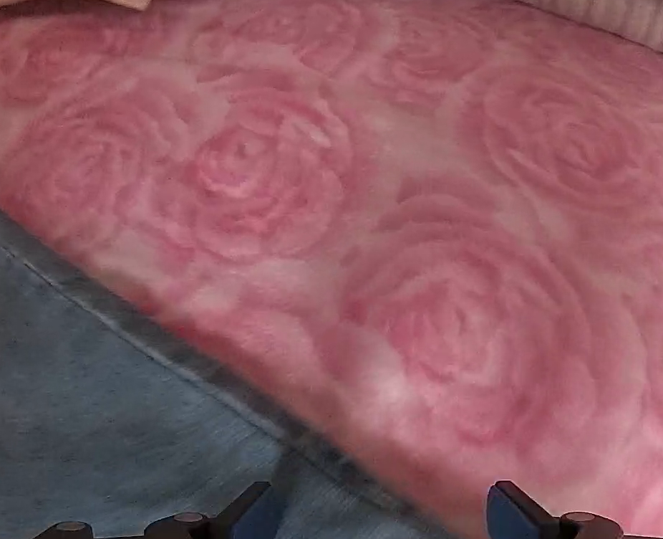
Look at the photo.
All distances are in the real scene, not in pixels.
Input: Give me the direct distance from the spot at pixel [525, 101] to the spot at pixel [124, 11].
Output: Straight-line distance, the spot at pixel [525, 101] to the spot at pixel [124, 11]: 28.1 centimetres.
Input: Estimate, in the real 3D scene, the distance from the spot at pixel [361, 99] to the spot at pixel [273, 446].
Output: Measured in 3D, the distance from the spot at pixel [361, 99] to the spot at pixel [273, 446] is 17.7 centimetres.
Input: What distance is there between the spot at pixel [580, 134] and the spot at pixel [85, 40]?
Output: The straight-line distance between the spot at pixel [580, 134] and the spot at pixel [85, 40] is 31.8 centimetres.
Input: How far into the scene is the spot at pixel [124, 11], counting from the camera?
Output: The z-distance from the camera to the spot at pixel [124, 11] is 33.8 centimetres.
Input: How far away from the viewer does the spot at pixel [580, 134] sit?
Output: The spot at pixel [580, 134] is at a depth of 25.1 centimetres.
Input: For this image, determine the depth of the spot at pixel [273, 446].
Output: The distance from the camera to the spot at pixel [273, 446] comes out to 16.7 centimetres.
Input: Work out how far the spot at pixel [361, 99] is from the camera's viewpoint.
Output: From the lens, the spot at pixel [361, 99] is about 26.4 centimetres away.
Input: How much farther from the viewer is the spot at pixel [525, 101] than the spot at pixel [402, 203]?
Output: The spot at pixel [525, 101] is farther from the camera than the spot at pixel [402, 203] by 4.0 centimetres.
